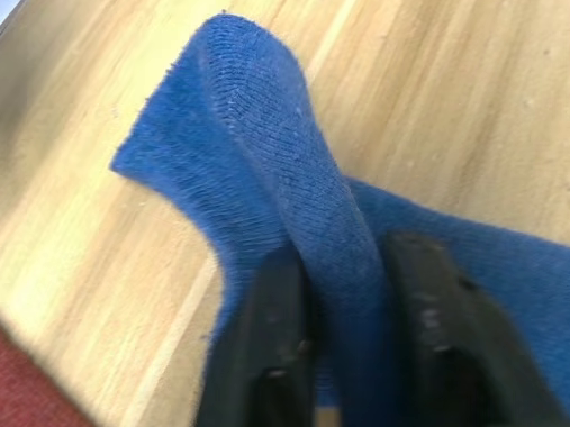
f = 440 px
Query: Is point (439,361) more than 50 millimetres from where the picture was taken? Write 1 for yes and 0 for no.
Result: 1
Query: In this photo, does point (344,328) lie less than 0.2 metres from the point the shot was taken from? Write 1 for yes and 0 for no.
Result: 1
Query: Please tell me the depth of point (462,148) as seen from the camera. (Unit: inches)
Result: 4.9 inches
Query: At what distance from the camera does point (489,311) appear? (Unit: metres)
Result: 0.069 metres
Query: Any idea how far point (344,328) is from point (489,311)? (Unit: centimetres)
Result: 2.6 centimetres
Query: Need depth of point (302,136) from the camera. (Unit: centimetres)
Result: 9.6 centimetres
